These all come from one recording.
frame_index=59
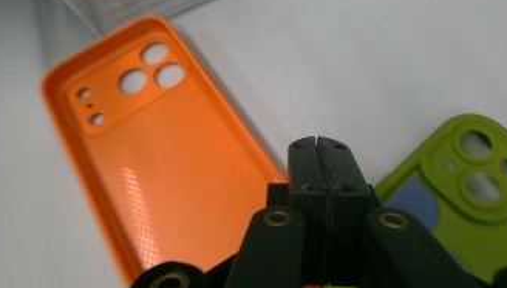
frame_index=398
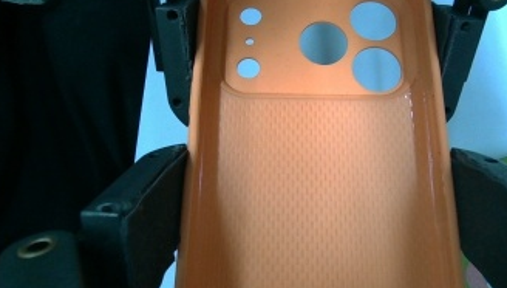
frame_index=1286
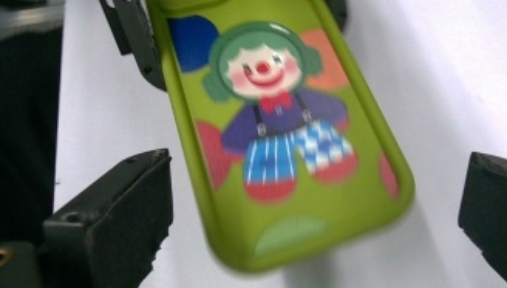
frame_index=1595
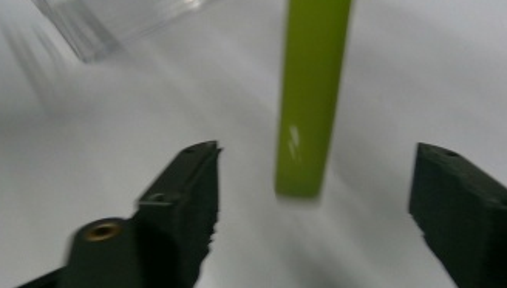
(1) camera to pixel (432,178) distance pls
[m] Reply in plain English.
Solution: The scene depth at pixel (432,178) is 0.085 m.
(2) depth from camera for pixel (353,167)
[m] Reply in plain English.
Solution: The picture puts pixel (353,167) at a depth of 0.168 m.
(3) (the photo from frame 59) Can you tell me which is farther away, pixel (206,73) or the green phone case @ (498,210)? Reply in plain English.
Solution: Out of pixel (206,73) and the green phone case @ (498,210), the one further from the camera is pixel (206,73).
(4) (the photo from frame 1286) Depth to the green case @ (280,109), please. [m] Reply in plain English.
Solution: The distance between the camera and the green case @ (280,109) comes out to 0.125 m.
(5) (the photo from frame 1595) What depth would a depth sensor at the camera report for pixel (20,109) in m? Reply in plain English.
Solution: The estimated depth of pixel (20,109) from the camera is 0.233 m.
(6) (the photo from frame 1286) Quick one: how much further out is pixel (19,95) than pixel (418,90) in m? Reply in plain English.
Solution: The depth of pixel (19,95) minus the depth of pixel (418,90) comes out to 0.115 m.
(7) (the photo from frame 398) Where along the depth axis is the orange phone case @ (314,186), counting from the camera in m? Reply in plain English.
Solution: The orange phone case @ (314,186) sits 0.091 m from the camera.
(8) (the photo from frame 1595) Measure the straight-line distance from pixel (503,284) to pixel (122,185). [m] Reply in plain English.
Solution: The distance from pixel (503,284) to pixel (122,185) is 0.170 m.
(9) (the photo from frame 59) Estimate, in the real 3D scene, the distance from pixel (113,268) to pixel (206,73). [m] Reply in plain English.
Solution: The segment joining pixel (113,268) and pixel (206,73) has a length of 0.098 m.
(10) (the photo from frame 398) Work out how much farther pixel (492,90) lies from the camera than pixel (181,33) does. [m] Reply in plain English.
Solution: The front-to-back separation from pixel (181,33) back to pixel (492,90) is 0.084 m.
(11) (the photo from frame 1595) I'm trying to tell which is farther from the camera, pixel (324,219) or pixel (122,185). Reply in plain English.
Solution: Of pixel (324,219) and pixel (122,185), the one sitting further away is pixel (122,185).
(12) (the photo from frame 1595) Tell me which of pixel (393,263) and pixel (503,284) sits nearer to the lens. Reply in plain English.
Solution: Between pixel (393,263) and pixel (503,284), the lens is nearest to pixel (503,284).
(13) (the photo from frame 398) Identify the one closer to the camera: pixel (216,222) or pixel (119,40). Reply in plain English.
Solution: Looking at pixel (216,222) and pixel (119,40), the camera sits closer to pixel (216,222).
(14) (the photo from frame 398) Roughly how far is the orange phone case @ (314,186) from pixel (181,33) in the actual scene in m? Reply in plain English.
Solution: The orange phone case @ (314,186) and pixel (181,33) sit about 0.057 m from each other.
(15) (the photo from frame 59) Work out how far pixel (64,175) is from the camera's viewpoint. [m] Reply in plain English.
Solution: In camera coordinates, pixel (64,175) has a depth of 0.172 m.
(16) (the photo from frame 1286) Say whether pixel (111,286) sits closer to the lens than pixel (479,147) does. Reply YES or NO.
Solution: YES
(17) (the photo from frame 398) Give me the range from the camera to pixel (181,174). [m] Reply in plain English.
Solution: Measured from the camera, pixel (181,174) is 0.083 m away.
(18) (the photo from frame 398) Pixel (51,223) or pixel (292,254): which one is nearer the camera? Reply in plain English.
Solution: Of the two, pixel (51,223) and pixel (292,254), the one nearest the camera is pixel (292,254).
